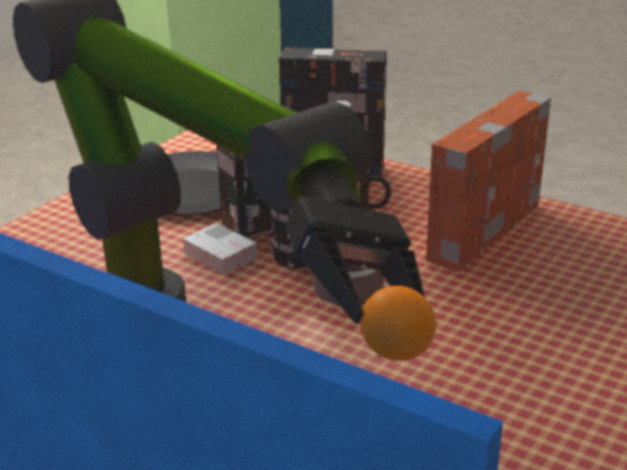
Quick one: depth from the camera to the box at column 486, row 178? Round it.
About 1.4m
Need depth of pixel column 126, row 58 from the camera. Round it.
About 1.2m
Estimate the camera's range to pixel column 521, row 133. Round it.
About 1.5m
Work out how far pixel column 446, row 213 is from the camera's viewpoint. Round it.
About 1.4m
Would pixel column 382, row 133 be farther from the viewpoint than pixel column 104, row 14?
Yes
